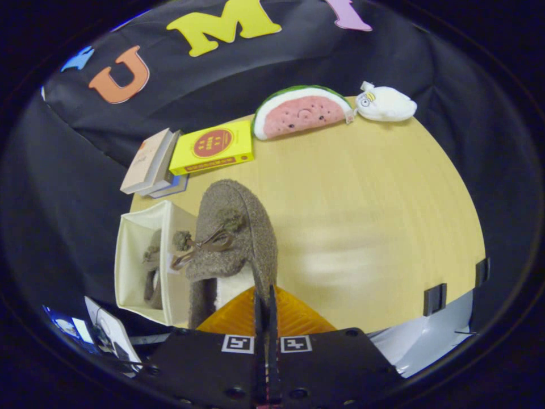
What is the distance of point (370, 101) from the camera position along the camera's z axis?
0.388 metres

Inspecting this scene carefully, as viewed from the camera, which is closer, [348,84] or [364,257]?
[364,257]

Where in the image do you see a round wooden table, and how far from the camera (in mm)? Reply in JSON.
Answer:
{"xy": [369, 216], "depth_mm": 343}

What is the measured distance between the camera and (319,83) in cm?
57.2

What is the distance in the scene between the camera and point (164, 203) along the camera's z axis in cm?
30.8

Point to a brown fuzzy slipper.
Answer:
[235, 238]

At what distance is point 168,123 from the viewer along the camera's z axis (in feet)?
2.235

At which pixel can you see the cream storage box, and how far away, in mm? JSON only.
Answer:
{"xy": [136, 258], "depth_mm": 357}

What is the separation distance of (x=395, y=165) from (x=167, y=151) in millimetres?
716

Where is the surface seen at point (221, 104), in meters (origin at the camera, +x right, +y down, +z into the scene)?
(-0.218, -0.488, 0.648)

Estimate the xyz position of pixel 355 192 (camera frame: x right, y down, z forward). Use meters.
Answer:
(0.184, -0.030, 0.379)

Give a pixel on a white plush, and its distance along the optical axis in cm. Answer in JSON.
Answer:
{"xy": [386, 103], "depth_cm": 35.9}

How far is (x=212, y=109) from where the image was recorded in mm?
663

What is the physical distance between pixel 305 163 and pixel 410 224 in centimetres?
30.6

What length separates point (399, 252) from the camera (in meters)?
0.286

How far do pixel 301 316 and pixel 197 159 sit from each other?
52.1cm

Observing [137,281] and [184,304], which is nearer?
[184,304]

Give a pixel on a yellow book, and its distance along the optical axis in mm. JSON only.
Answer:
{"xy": [213, 147], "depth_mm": 505}

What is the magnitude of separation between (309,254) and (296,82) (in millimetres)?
715

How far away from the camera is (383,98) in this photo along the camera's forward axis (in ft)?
1.173

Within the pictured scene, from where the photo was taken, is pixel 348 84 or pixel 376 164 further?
pixel 348 84

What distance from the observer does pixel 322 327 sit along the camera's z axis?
75mm

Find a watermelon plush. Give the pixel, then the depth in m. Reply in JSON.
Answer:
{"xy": [301, 112], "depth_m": 0.430}
